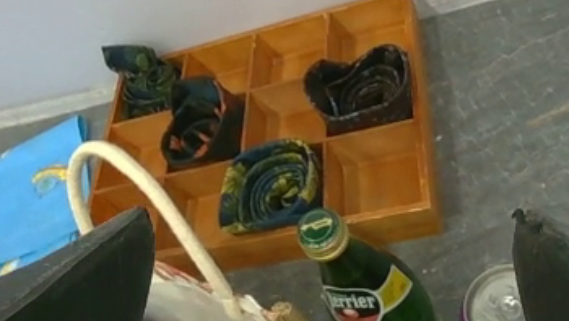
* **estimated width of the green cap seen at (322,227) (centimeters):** 3
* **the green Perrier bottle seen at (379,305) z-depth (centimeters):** 39
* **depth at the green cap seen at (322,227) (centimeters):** 35
